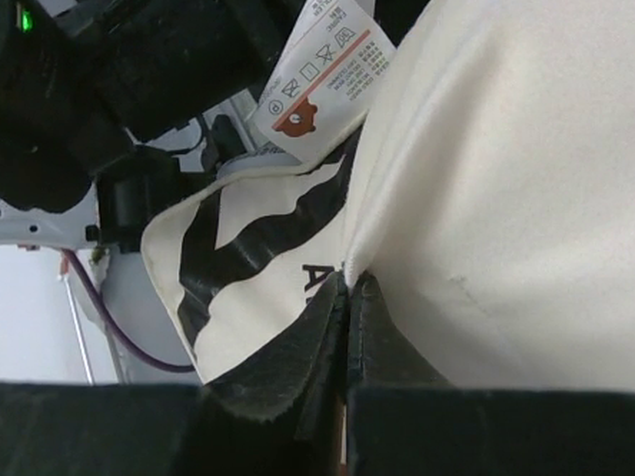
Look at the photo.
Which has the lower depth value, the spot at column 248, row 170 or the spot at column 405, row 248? the spot at column 405, row 248
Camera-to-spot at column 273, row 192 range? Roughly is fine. approx. 7 inches
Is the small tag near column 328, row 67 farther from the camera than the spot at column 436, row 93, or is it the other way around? the small tag near column 328, row 67
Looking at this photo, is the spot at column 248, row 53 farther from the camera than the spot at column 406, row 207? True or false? true
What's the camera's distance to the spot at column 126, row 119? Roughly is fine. approx. 9 inches
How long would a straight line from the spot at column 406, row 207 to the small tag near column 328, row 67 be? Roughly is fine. approx. 2 inches
